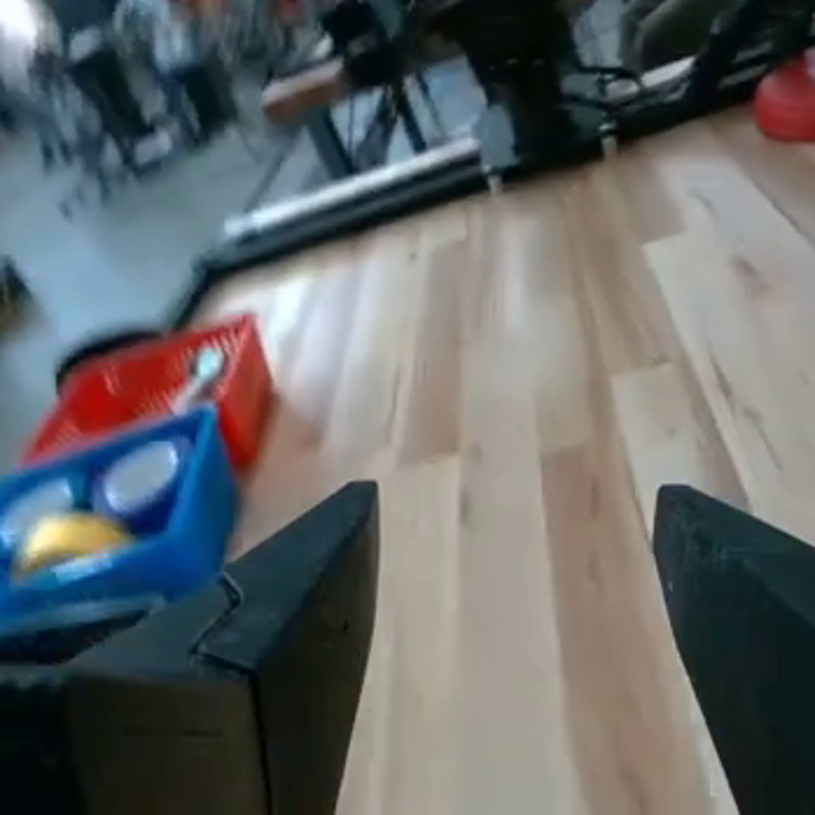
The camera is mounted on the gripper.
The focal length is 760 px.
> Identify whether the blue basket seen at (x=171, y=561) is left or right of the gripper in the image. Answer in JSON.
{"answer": "left"}
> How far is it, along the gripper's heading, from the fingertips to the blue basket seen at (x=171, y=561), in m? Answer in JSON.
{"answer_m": 0.215}
